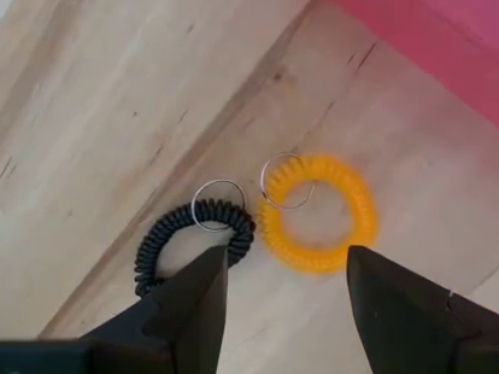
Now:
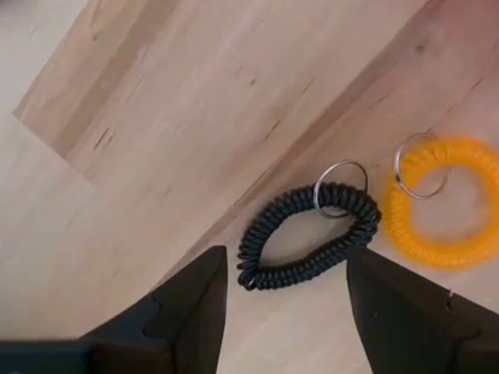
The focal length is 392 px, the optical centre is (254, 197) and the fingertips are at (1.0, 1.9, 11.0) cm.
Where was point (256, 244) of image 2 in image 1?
[149, 258]
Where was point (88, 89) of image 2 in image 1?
out of view
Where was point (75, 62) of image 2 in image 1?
out of view
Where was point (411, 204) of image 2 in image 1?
[280, 215]
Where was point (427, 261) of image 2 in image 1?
[304, 266]
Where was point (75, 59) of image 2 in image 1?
out of view
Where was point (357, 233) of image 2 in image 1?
[235, 244]
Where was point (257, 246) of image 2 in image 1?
[150, 260]
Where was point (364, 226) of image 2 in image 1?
[241, 237]
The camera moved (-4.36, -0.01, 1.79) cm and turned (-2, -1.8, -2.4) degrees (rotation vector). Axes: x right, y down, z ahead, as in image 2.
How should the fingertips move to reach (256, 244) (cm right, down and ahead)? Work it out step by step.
In image 1: (149, 258)
Lens distortion: small
Without the rotation = (149, 258) rotated by (2, 1.8, 2.4) degrees = (160, 240)
Shift in x = 160 - 256 = -96 px
Pixels from centre = 160 - 254 = -94 px
Depth = (focal length * move right - pixels from centre * move ahead) / shift = (392 * (-4.36) - (-94) * 1.79) / (-96) = (-1709.12 - (-168.26)) / (-96) = -1540.86 / (-96) = 16.1 cm
Right of the camera = (x - centre x) * depth / focal length = (256 - 254) * 16.1 / 392 = 0.1 cm
Down from the camera = (y - centre y) * depth / focal length = (244 - 197) * 16.1 / 392 = 1.9 cm
Offset = (right, down, depth) - fingertips = (0.1, 1.9, 16.1) - (1.0, 1.9, 11.0) = (-0.9, 0.0, 5.1) cm
Between the fingers? no
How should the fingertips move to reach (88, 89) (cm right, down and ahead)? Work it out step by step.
In image 1: out of view, so can't triangulate
Depth ≈ 15.7 cm
Right of the camera = (x - centre x) * depth / focal length = (88 - 254) * 15.7 / 392 = -6.6 cm
Down from the camera = (y - centre y) * depth / focal length = (89 - 197) * 15.7 / 392 = -4.3 cm
Offset = (right, down, depth) - fingertips = (-6.6, -4.3, 15.7) - (1.0, 1.9, 11.0) = (-7.6, -6.2, 4.7) cm
Between the fingers? no
